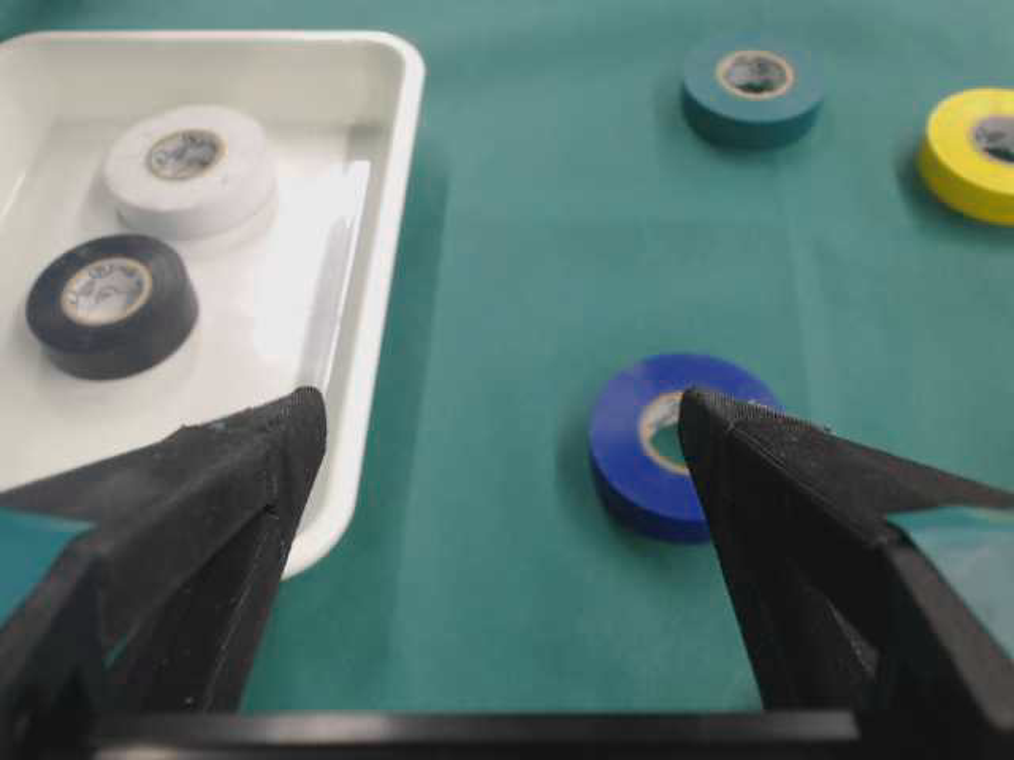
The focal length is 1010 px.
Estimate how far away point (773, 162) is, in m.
0.49
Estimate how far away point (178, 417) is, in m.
0.42
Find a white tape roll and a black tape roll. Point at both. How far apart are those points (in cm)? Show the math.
White tape roll: pixel (187, 173), depth ≈ 47.4 cm
Black tape roll: pixel (111, 309), depth ≈ 42.8 cm
Offset across the image ≈ 7.0 cm
Depth offset = 47.4 − 42.8 = 4.6 cm
Total distance = √(offset across the image² + depth offset²) = √(7.0² + 4.6²) = 8.4 cm
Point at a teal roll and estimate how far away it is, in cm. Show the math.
Location: (751, 86)
Edge pixels: (683, 91), (823, 91)
Size in the image = 823 − 683 = 140 px
Real size ≈ 6.8 cm
Depth = focal length × real size ÷ size in the image = 1010 × 6.8 ÷ 140 = 49.1 cm
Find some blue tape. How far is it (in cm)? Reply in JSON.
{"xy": [650, 494], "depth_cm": 36.6}
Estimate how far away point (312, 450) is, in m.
0.16
